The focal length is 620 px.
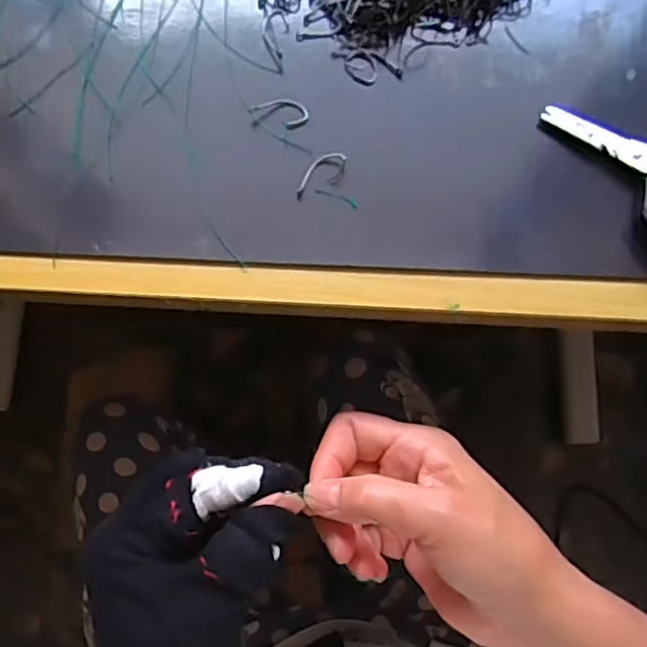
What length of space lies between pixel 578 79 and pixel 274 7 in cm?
13.6

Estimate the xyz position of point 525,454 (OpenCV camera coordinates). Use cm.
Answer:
(34.7, 23.3, 107.1)

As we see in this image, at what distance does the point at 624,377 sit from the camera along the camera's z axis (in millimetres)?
1095

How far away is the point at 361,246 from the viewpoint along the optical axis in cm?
28.0

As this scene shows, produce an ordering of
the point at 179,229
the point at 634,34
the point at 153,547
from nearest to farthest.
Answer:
1. the point at 153,547
2. the point at 179,229
3. the point at 634,34

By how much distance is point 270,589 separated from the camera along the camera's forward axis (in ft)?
1.787

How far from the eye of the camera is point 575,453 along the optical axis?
106.8cm

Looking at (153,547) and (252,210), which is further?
(252,210)

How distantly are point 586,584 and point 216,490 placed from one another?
169 millimetres

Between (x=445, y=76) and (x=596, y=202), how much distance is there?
0.085 meters

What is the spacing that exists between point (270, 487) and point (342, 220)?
12.0 cm

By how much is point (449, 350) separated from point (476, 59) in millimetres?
810

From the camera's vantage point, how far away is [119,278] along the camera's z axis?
10.71 inches

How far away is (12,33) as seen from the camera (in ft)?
0.980

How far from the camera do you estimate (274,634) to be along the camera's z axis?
0.495 meters

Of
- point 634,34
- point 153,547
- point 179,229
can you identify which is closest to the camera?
point 153,547

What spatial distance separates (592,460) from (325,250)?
95.0cm

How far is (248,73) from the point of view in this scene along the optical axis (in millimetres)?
298

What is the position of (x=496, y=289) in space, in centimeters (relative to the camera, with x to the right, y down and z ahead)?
(7.2, -1.1, 27.3)

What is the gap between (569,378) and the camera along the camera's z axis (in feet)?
3.577

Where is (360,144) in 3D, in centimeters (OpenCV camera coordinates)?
(1.5, -7.3, 29.0)

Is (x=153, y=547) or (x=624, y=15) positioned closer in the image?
(x=153, y=547)
